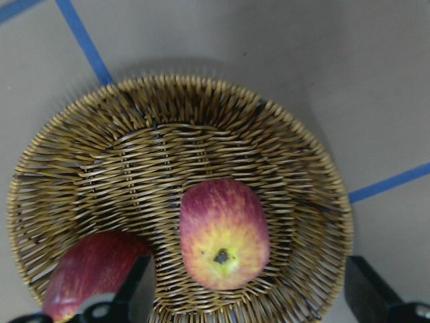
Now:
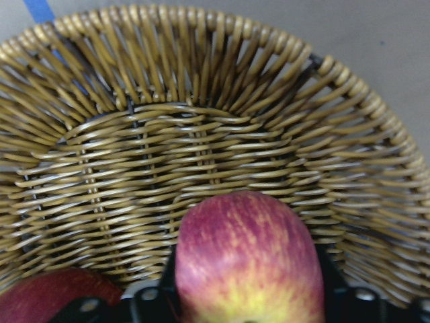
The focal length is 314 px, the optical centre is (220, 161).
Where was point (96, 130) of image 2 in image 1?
[132, 140]
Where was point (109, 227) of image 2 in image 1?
[139, 203]
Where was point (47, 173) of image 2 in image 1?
[99, 168]
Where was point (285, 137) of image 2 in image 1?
[253, 143]
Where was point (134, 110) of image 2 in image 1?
[157, 127]
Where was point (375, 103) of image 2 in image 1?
[297, 125]
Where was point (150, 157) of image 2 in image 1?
[167, 156]
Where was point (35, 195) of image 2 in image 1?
[91, 182]
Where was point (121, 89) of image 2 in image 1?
[150, 115]
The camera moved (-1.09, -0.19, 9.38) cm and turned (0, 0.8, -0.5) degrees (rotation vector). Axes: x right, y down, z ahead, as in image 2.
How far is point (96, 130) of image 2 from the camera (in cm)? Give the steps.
Match in image 1: (132, 140)
Lens distortion: small
Corrected for the turn = (132, 140) rotated by (0, -0.8, 0.5) degrees = (127, 139)
Disparity in x = 127 - 96 = 31 px
Pixels from centre = 127 - 220 = -93 px
Depth = (focal length * move right - pixels from centre * move ahead) / disparity = (314 * (-1.09) - (-93) * 9.38) / 31 = (-342.26 - (-872.34)) / 31 = 530.08 / 31 = 17.1 cm
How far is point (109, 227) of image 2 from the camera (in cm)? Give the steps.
Match in image 1: (139, 203)
Lens distortion: small
Corrected for the turn = (139, 203) rotated by (0, -0.8, 0.5) degrees = (134, 202)
Disparity in x = 134 - 109 = 25 px
Pixels from centre = 134 - 220 = -86 px
Depth = (focal length * move right - pixels from centre * move ahead) / disparity = (314 * (-1.09) - (-86) * 9.38) / 25 = (-342.26 - (-806.68)) / 25 = 464.42 / 25 = 18.6 cm
